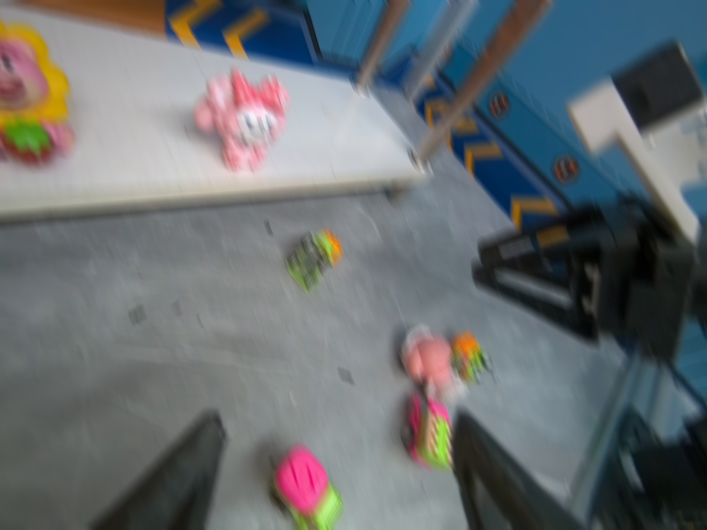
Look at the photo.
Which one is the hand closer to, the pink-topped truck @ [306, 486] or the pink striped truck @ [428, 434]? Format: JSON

{"estimate": "pink-topped truck"}

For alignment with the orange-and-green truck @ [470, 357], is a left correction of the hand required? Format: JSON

{"estimate": false}

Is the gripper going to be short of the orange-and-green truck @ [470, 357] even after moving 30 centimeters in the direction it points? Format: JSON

{"estimate": false}

